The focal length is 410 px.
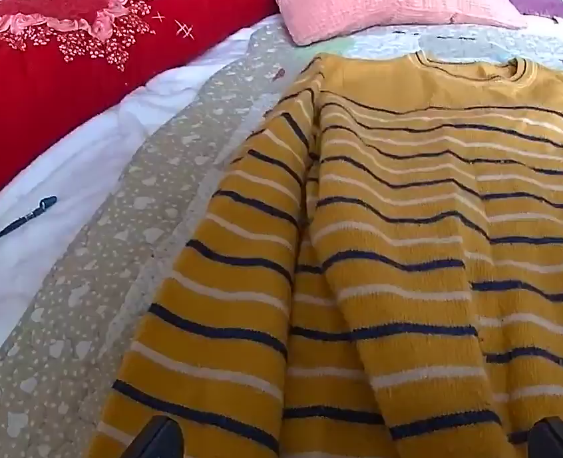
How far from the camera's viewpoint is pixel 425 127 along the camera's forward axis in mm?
309

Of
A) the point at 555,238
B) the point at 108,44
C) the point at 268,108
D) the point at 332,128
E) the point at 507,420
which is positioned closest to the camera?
the point at 507,420

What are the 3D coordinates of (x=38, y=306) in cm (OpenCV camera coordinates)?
(-17.6, 4.6, 25.2)

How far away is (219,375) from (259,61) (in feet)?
1.539

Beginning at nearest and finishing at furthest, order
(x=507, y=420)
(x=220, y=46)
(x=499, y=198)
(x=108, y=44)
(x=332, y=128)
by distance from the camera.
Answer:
(x=507, y=420)
(x=499, y=198)
(x=332, y=128)
(x=108, y=44)
(x=220, y=46)

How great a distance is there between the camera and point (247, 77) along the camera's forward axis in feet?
1.622

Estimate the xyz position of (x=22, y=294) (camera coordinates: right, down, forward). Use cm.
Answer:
(-20.7, 4.0, 27.4)

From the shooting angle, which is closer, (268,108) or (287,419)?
(287,419)

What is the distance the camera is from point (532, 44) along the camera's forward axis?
0.512 metres

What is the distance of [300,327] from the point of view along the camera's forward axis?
0.193m

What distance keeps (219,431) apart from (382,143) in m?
0.231

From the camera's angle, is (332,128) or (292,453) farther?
(332,128)

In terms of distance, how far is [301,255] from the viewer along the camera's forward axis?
0.228 m

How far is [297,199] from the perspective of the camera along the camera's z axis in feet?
0.829

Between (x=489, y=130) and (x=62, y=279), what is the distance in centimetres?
34.2

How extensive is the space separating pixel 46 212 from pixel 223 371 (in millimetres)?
291

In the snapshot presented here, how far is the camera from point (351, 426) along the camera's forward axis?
0.152 metres

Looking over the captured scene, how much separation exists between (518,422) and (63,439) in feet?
0.734

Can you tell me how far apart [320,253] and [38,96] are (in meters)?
0.410

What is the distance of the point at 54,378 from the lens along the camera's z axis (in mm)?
205

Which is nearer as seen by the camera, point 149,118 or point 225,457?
point 225,457

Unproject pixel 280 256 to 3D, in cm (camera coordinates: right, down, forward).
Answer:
(-0.1, 1.4, 21.4)

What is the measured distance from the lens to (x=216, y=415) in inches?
6.19
